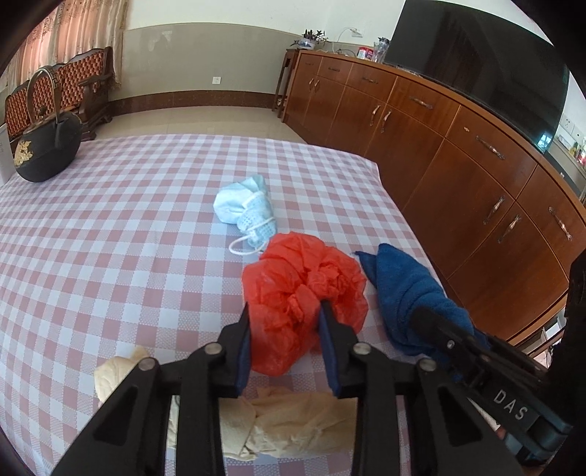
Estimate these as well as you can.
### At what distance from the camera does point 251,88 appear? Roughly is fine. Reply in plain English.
The estimated depth of point 251,88 from the camera is 2.0 m.

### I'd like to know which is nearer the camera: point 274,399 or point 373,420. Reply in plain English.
Point 274,399 and point 373,420 differ in depth, and the closer of them is point 373,420.

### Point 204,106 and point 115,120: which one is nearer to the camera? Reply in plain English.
Point 204,106 and point 115,120 differ in depth, and the closer of them is point 115,120.

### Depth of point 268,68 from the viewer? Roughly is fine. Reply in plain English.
Point 268,68 has a depth from the camera of 1.8 m.

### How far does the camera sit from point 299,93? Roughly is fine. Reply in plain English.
Relative to the camera, point 299,93 sits at a depth of 1.6 m.

